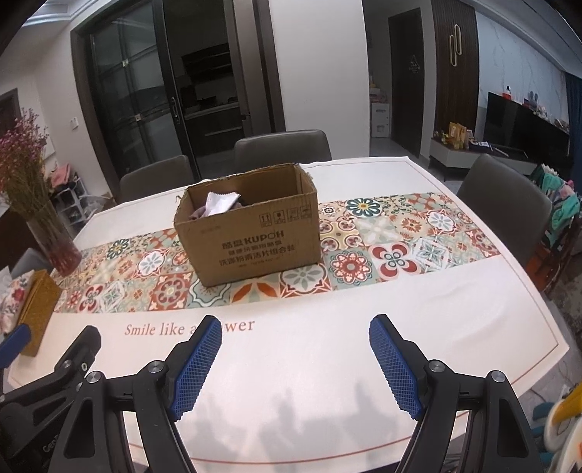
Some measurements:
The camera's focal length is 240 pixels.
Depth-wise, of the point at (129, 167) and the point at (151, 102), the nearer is the point at (151, 102).
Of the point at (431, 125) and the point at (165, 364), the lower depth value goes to the point at (165, 364).
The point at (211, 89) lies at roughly 3.18 metres from the camera.
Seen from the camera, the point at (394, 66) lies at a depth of 2.69 metres.
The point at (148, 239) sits 0.61 metres from the camera.
